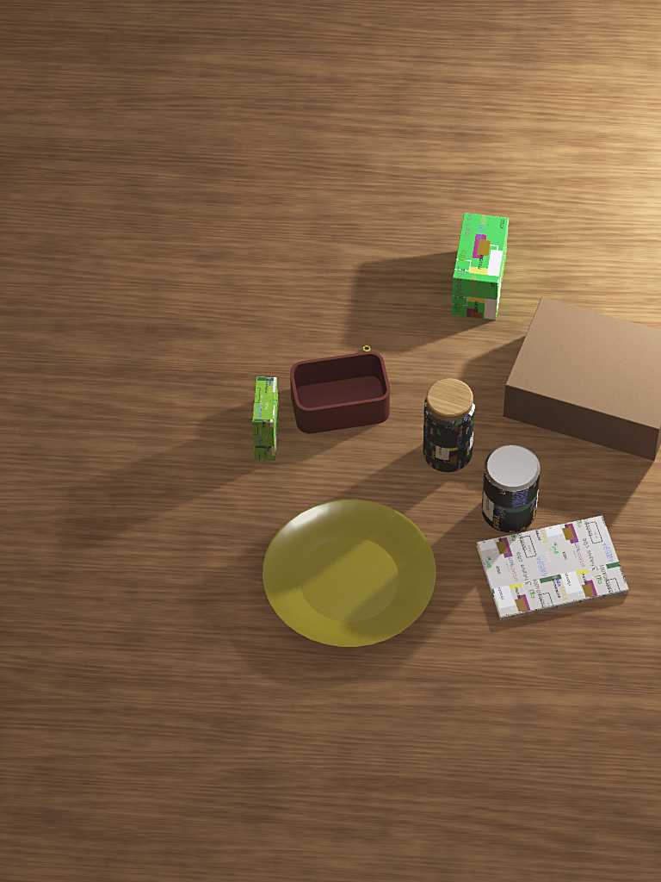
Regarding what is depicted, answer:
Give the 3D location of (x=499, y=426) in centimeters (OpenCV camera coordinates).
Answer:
(23.5, -2.0, 360.3)

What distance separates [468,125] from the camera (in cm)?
391.8

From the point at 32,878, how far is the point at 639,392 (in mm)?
1047

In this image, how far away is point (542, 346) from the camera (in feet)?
11.76

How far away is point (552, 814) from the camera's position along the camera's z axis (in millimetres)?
3265

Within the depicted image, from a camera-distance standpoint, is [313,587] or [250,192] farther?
[250,192]

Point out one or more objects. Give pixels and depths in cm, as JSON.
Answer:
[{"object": "box", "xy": [479, 266], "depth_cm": 365.4}, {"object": "bin", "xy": [340, 392], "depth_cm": 363.7}]

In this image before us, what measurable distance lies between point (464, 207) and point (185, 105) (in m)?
0.47

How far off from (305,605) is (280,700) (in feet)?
0.47

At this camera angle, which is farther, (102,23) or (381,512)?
(102,23)

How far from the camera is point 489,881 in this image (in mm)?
3214

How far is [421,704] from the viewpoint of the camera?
3.36 m

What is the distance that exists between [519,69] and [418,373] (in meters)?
0.60

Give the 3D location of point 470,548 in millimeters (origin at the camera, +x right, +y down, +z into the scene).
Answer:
(188, 144, 3491)

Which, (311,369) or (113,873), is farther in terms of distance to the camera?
(311,369)

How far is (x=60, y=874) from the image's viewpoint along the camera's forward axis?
322.8 centimetres

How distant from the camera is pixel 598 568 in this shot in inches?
136.12

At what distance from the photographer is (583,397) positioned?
139.16 inches
